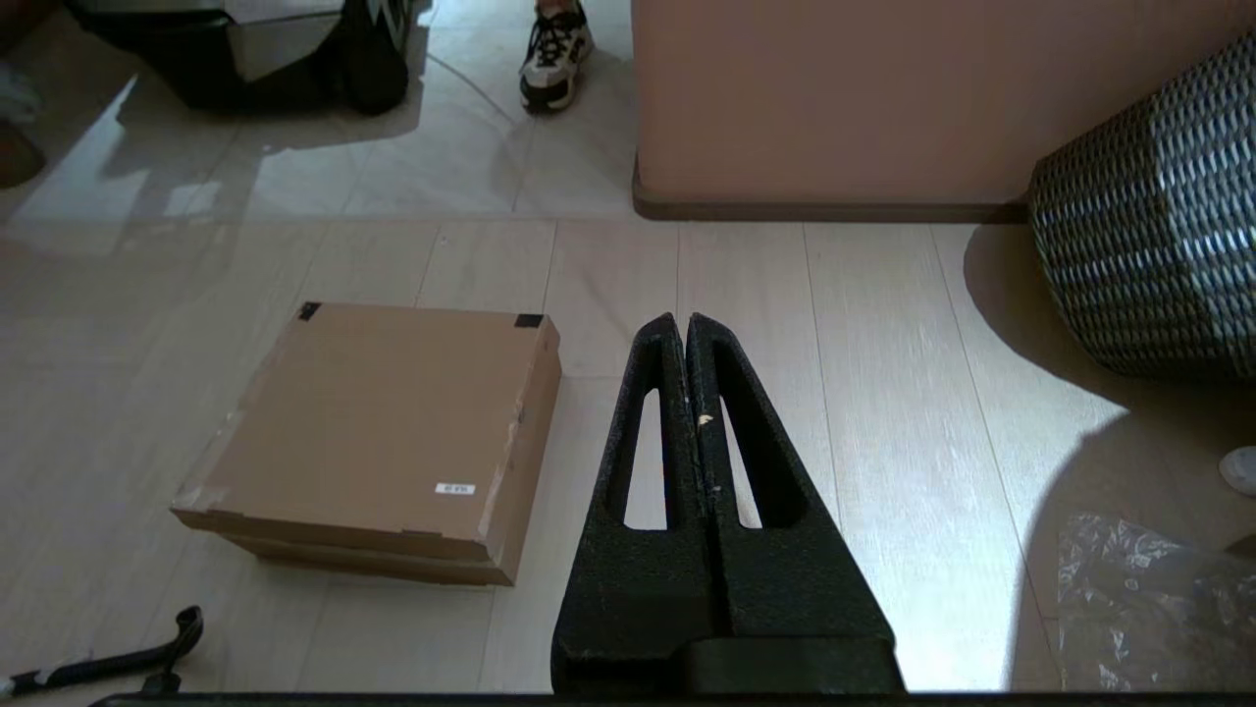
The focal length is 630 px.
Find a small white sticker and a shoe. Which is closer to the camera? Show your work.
Small white sticker: pixel (464, 489), depth ≈ 64.4 cm
Shoe: pixel (560, 45), depth ≈ 122.0 cm
Comparison: 64.4 < 122.0
Closer to the camera: small white sticker
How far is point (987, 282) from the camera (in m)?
0.939
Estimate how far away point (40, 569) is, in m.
0.785
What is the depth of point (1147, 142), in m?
0.702
